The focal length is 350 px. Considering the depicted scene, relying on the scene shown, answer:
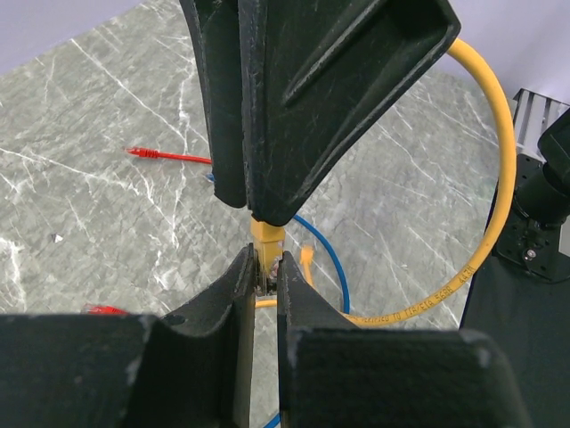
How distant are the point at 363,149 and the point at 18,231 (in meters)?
0.434

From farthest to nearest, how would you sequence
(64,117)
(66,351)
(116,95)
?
(116,95), (64,117), (66,351)

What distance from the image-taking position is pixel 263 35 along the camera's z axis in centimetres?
8.8

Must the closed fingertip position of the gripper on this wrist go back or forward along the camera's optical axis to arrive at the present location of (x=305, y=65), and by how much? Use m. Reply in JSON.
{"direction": "back", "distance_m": 0.053}

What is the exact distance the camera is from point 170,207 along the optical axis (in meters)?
0.409

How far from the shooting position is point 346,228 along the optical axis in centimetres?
41.7

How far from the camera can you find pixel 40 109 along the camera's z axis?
0.479 m

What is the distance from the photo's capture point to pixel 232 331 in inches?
2.75

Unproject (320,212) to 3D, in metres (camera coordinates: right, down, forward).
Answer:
(0.044, -0.004, 0.426)

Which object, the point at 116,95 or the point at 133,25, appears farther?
the point at 133,25

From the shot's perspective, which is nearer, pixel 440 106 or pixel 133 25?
pixel 440 106

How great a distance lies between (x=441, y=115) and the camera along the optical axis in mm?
560

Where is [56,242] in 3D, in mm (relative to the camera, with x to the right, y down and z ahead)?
(-243, 28, 369)

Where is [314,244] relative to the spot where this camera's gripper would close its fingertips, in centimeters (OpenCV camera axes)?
(4.1, 1.5, 24.9)

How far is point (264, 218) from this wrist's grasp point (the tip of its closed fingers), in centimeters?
4.9

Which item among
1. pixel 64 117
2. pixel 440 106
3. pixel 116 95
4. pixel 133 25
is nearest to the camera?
pixel 64 117

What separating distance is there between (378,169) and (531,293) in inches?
9.03

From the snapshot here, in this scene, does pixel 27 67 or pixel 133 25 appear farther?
pixel 133 25

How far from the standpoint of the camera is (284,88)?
0.314ft

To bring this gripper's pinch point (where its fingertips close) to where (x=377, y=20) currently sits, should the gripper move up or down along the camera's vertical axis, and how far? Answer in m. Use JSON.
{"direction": "up", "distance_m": 0.076}

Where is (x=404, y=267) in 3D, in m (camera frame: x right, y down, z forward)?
(0.137, 0.057, 0.394)

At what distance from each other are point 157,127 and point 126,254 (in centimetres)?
19.7

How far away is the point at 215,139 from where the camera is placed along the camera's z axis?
5.07 inches

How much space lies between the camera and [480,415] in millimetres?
29

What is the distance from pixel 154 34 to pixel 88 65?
0.133 m

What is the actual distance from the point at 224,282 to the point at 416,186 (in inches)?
16.31

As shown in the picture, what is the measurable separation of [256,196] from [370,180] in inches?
15.13
